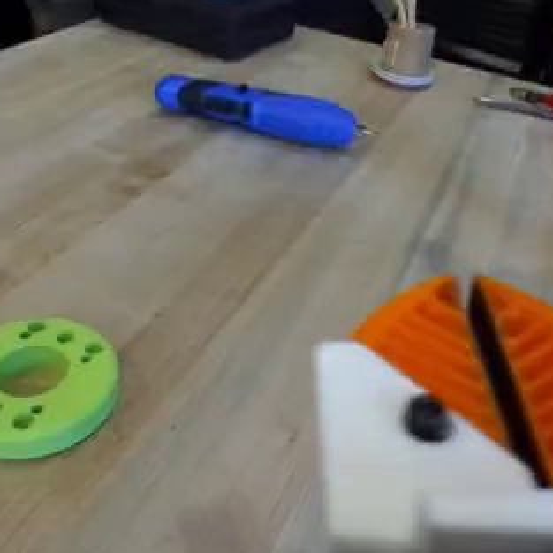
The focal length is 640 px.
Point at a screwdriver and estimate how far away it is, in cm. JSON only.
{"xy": [304, 121], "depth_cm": 61.6}
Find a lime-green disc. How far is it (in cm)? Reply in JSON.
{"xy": [30, 380], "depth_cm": 35.4}
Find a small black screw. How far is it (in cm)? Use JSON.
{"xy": [426, 416], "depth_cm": 10.9}
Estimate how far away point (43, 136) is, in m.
0.59
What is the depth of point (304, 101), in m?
0.62
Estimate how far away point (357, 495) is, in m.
0.10
